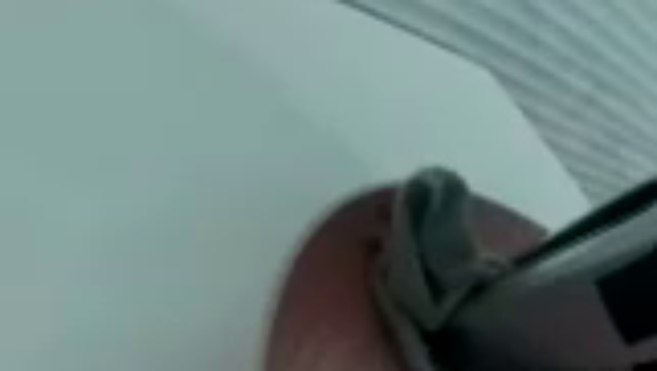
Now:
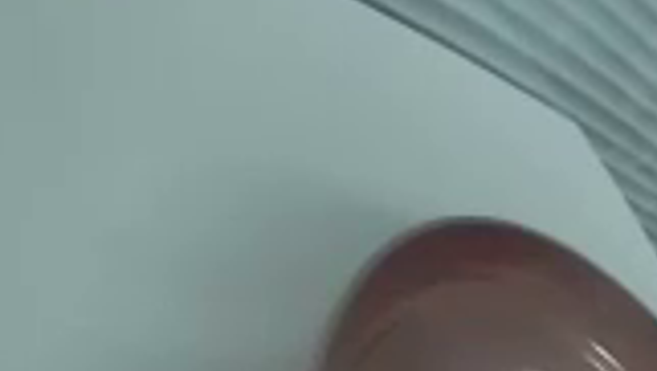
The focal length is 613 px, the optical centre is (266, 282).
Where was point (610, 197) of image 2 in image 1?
[533, 144]
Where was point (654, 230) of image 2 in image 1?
[582, 170]
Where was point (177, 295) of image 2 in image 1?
[95, 279]
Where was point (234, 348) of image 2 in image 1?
[159, 325]
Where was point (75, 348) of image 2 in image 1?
out of view
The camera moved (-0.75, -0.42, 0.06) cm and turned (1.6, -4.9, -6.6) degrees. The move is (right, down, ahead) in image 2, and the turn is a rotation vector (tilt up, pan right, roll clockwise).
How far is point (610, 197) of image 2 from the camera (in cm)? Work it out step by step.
Same point in image 1: (533, 144)
Lens distortion: too large to triangulate
Depth by eye: about 39.9 cm
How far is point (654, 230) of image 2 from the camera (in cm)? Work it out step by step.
Same point in image 1: (582, 170)
Lens distortion: too large to triangulate
Depth by eye: about 64.1 cm
